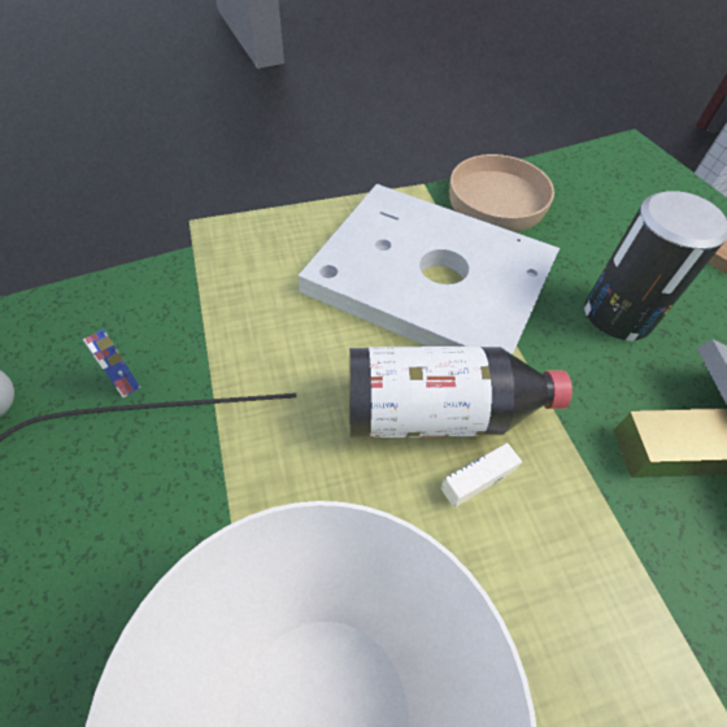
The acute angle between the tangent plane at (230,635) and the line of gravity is 26 degrees.
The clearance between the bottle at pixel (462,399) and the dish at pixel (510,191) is 196 mm.
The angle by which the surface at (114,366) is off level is 90 degrees.
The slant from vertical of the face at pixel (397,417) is 26 degrees.
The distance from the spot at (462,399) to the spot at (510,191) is 343 mm.
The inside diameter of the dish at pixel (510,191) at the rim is 112 mm.
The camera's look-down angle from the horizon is 55 degrees.
